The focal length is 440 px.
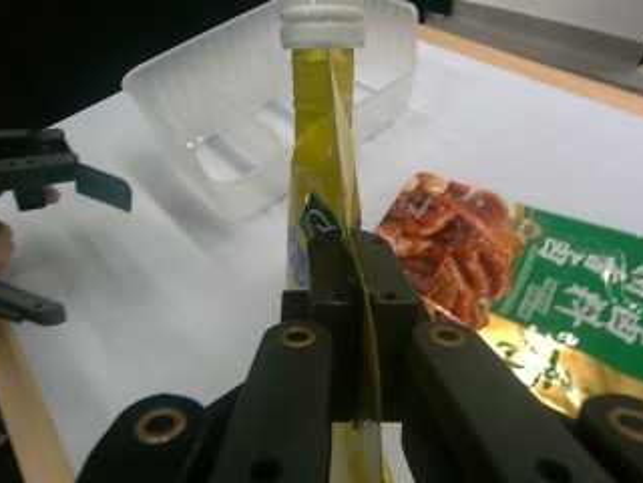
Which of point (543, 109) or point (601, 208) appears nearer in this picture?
point (601, 208)

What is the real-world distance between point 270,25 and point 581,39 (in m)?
1.604

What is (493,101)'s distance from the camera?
0.425 metres

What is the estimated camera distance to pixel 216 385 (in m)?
0.280

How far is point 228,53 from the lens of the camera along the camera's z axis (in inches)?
16.16

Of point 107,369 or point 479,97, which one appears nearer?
point 107,369

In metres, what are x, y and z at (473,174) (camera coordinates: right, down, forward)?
(0.126, -0.056, 0.367)

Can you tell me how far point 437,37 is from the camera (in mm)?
550

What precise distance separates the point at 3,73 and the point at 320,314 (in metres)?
1.343

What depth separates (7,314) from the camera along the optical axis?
0.223 metres

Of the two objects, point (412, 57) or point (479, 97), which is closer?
point (412, 57)

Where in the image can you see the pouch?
(320, 141)

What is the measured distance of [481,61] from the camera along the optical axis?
0.471m

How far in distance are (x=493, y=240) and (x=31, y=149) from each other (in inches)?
12.40

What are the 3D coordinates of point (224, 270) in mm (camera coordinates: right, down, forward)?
(-75, 23, 335)

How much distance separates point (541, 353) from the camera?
0.832ft

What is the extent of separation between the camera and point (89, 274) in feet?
1.139

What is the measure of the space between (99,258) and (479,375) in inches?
14.21
